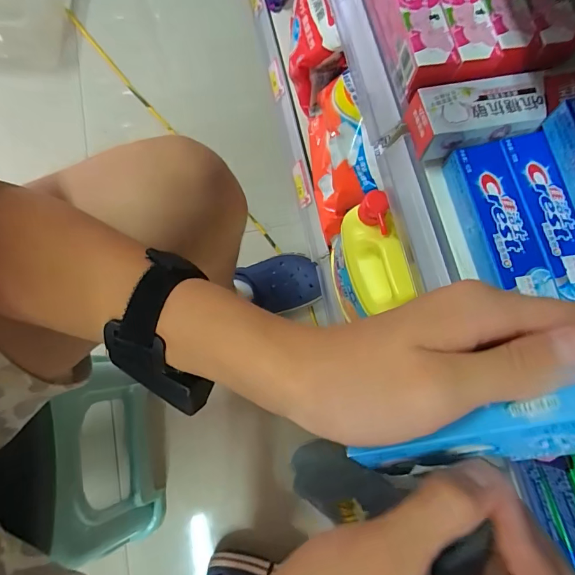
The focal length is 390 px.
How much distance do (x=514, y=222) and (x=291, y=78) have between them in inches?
22.15

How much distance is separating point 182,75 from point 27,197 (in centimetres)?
147.8

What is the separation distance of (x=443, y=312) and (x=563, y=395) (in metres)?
0.052

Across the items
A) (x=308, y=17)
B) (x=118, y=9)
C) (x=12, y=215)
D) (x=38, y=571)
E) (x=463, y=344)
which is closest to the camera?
(x=463, y=344)

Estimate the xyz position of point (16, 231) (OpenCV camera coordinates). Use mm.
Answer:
(-159, -33, 231)

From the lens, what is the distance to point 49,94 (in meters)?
1.038

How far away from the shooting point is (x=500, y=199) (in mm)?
315

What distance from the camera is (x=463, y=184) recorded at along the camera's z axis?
12.86 inches

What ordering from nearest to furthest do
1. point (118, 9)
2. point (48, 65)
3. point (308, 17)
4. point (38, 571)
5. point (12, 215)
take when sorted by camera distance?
point (12, 215) → point (38, 571) → point (308, 17) → point (48, 65) → point (118, 9)

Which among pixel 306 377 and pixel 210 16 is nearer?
pixel 306 377

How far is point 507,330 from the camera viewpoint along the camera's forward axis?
15.9 cm

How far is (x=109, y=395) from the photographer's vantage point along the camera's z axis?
24.69 inches

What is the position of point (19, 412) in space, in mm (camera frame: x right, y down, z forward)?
(-270, 126, 397)

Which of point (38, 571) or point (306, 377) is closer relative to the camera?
point (306, 377)

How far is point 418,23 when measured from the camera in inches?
13.03

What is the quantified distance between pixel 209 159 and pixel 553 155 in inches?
11.07

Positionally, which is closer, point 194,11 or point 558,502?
point 558,502

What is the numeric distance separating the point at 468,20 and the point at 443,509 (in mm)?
372

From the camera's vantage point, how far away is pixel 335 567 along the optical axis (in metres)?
0.165

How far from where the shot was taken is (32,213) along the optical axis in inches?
9.42

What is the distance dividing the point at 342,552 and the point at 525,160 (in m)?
0.320

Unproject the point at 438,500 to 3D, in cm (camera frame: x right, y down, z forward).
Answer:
(6.1, 8.6, 16.0)

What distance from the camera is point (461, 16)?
334 mm
